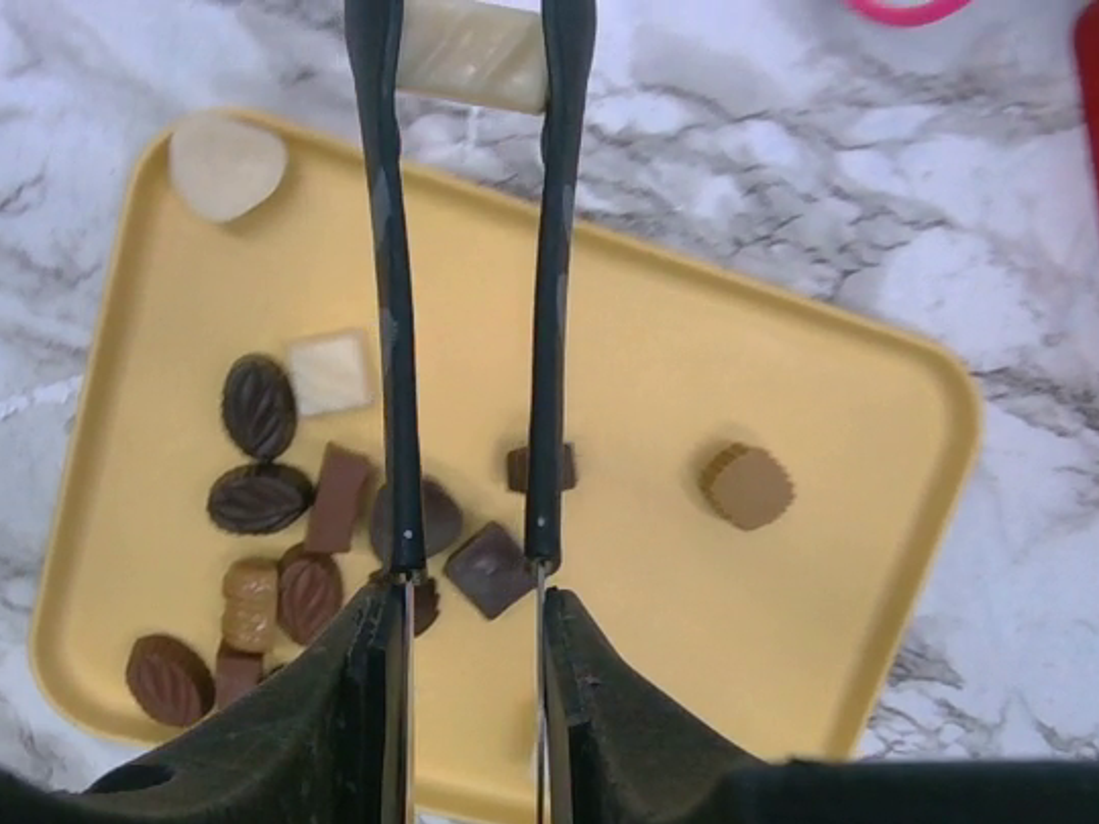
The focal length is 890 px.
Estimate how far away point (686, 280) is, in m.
0.31
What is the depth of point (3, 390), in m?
0.30
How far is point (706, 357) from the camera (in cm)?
31.6
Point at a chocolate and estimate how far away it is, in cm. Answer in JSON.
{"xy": [264, 494], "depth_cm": 29.9}
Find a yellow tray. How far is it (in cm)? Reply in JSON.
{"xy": [757, 616], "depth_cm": 33.9}
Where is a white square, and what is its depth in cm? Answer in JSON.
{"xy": [325, 357], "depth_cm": 29.1}
